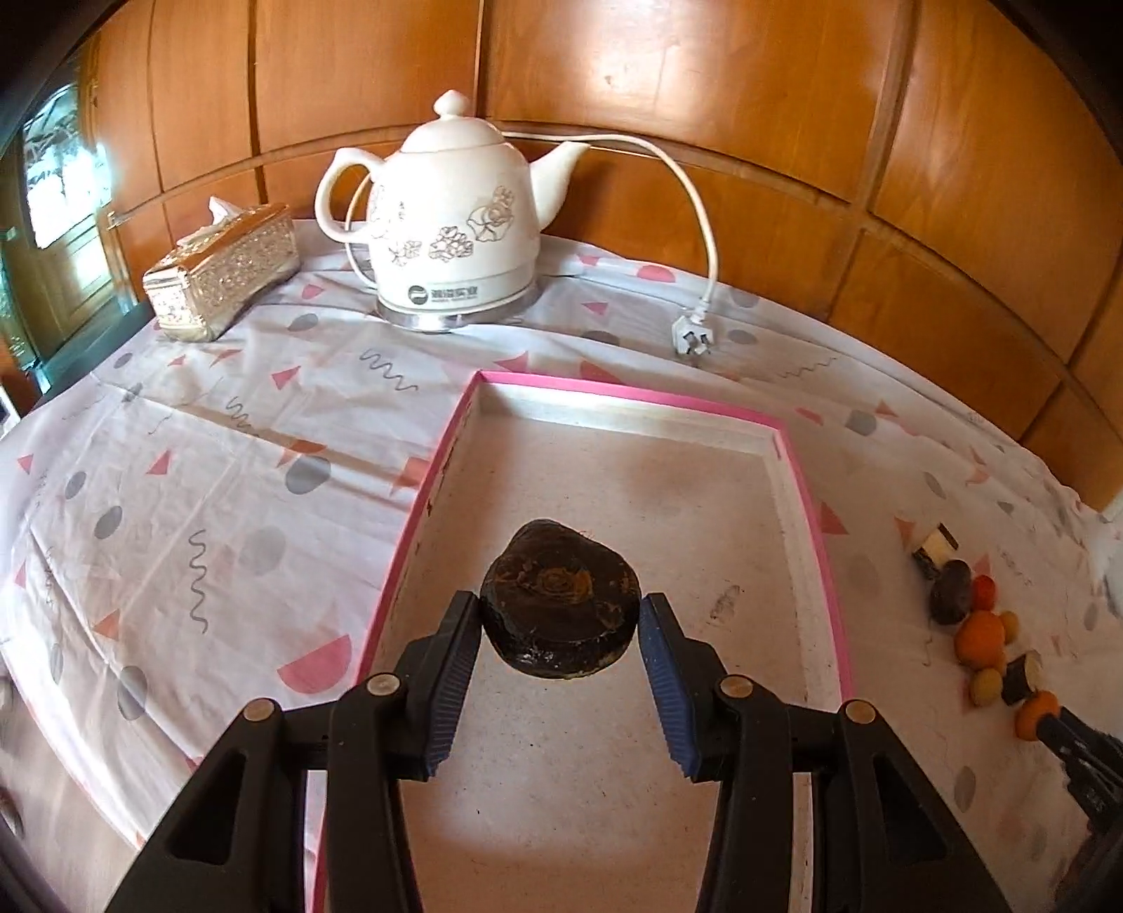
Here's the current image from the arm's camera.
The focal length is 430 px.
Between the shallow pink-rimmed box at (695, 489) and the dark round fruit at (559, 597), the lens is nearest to the dark round fruit.
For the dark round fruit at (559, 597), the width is 4.2 cm.
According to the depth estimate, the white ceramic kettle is 25.3 cm from the camera.
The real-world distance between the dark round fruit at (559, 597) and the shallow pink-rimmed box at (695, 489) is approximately 14.3 cm.
